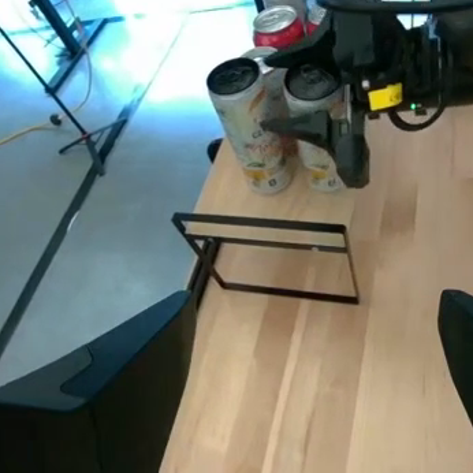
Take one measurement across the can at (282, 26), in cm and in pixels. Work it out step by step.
Real span ≈ 5.9 cm
Opposite edges: (253, 29), (302, 25)
Apparent span = √((302 − 253)² + (29 − 25)²) = 49 px
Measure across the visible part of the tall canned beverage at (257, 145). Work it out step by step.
Real span ≈ 15.7 cm
Opposite edges: (228, 62), (274, 192)
Apparent span = √((274 − 228)² + (192 − 62)²) = 138 px
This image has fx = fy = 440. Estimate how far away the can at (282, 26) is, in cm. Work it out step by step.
Depth = focal length × real span ÷ apparent span = 440 × 5.9 ÷ 49 = 53.0 cm
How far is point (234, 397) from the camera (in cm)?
55.9
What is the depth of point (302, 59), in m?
0.418
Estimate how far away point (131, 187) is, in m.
2.079
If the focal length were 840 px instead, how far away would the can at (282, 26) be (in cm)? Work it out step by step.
Depth = focal length × real span ÷ apparent span = 840 × 5.9 ÷ 49 = 101.1 cm
